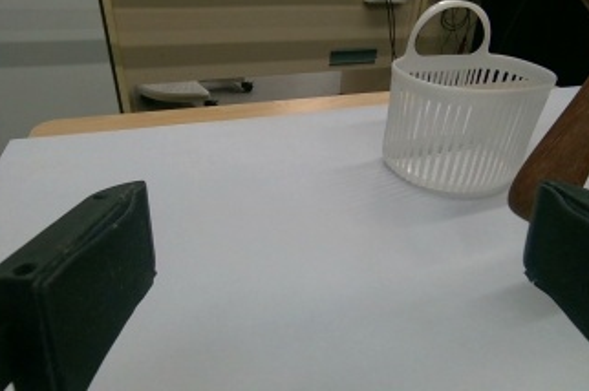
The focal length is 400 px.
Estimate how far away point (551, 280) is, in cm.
8.5
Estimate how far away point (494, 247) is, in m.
0.278
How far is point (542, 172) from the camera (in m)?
0.208
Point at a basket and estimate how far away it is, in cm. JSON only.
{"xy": [467, 97], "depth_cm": 28.7}
